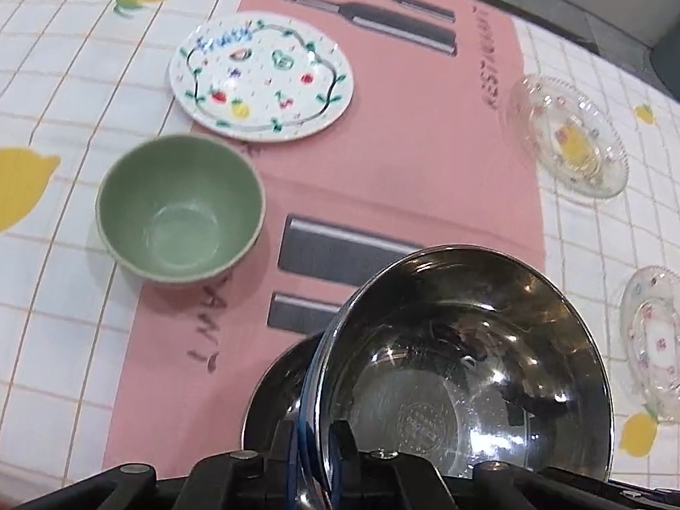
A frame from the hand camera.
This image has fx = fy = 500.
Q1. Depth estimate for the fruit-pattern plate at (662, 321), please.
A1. Approximately 0.406m.

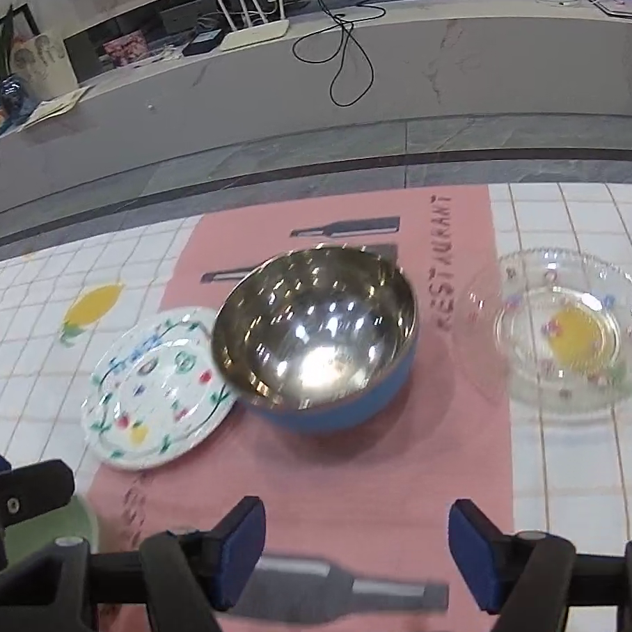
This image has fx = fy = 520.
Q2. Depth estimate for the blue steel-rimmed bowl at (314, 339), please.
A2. Approximately 0.344m.

